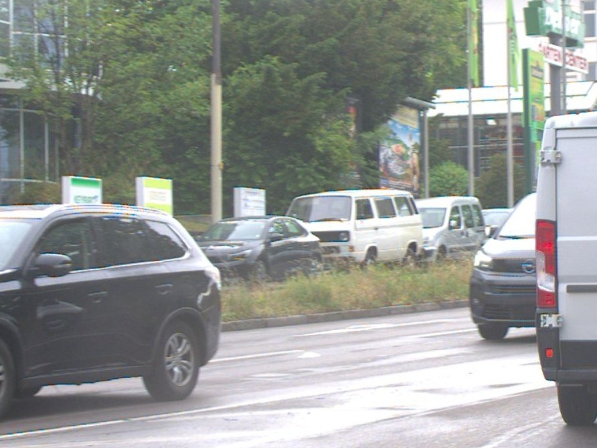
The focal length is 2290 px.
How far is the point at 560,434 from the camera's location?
1588cm

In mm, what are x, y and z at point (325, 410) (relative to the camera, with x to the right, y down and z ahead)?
(212, 1445, 17895)

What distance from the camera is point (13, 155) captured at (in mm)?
51621

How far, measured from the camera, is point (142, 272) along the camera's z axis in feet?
60.7

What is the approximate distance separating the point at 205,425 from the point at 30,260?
341 cm

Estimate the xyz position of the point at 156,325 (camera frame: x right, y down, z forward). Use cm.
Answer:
(-115, 82, 1861)

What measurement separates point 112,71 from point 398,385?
108ft

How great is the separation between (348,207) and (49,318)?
34.6m

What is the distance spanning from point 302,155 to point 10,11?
9972 mm

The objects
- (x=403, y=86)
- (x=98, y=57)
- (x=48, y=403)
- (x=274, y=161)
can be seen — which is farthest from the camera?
(x=403, y=86)

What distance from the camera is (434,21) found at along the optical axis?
214ft

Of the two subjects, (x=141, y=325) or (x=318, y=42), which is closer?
(x=141, y=325)

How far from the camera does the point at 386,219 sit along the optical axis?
49.4m

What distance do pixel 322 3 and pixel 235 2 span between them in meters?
2.34

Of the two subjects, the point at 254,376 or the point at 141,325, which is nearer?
the point at 141,325

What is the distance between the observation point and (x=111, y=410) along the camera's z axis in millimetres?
18103

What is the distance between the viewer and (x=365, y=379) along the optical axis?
70.0 feet

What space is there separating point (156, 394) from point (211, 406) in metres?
1.41

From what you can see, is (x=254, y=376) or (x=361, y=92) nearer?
(x=254, y=376)

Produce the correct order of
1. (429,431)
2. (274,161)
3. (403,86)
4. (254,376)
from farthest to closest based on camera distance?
(403,86) → (274,161) → (254,376) → (429,431)

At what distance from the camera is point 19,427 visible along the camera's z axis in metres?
16.8

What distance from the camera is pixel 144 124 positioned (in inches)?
2385

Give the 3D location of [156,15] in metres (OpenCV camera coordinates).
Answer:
(-3.25, -4.77, 52.71)
